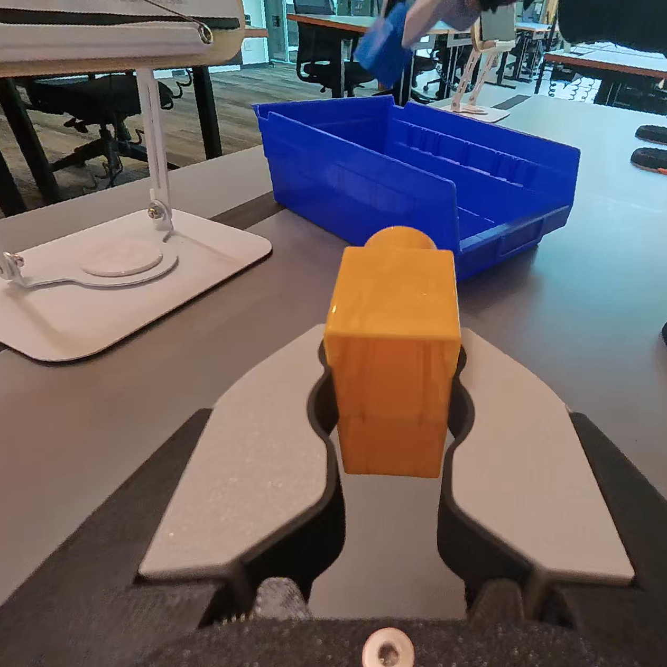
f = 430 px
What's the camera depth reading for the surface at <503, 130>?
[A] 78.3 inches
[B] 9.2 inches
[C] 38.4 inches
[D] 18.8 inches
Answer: D
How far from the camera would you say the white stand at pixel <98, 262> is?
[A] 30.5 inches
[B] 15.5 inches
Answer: B
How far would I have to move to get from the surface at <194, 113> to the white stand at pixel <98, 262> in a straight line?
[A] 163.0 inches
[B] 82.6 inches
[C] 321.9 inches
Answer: A
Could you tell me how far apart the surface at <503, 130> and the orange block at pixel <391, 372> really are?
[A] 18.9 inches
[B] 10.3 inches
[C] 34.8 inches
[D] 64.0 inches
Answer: A
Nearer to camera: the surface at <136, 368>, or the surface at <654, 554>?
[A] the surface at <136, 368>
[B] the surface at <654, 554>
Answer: B
